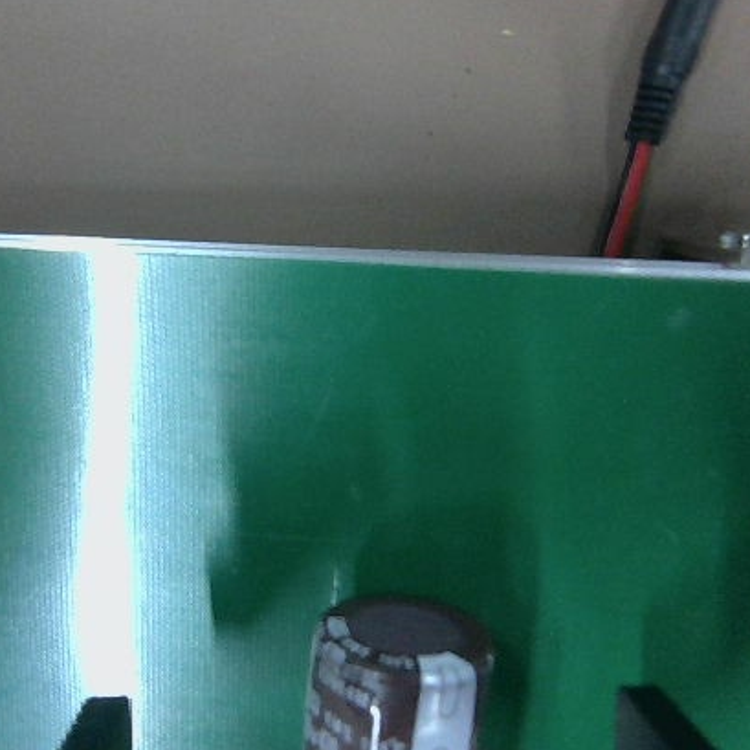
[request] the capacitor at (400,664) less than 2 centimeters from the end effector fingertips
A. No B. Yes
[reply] A.
